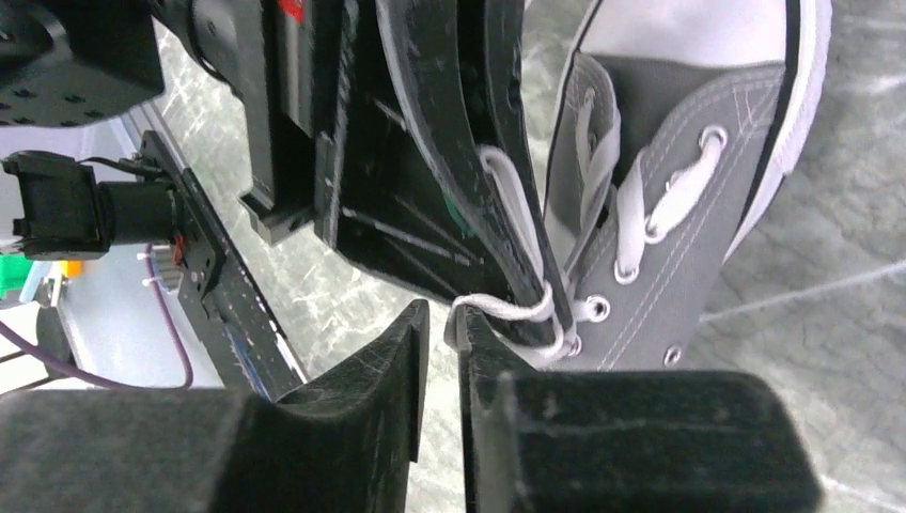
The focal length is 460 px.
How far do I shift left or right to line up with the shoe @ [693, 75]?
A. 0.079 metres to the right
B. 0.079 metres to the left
A. 0.079 metres to the right
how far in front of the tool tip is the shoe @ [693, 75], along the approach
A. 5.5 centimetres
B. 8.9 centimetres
A. 5.5 centimetres
